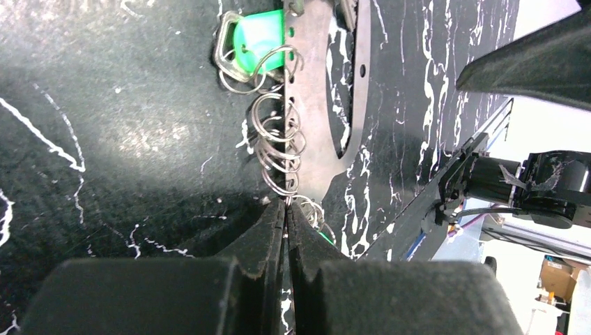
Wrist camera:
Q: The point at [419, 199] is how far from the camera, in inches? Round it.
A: Approximately 13 inches
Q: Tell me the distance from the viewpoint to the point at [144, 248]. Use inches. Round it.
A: Approximately 4 inches
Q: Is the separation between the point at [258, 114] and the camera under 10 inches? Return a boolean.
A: True
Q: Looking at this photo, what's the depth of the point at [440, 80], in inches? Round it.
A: Approximately 12 inches
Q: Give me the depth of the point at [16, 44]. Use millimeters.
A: Approximately 74 millimeters
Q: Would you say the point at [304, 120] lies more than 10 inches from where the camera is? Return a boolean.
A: False
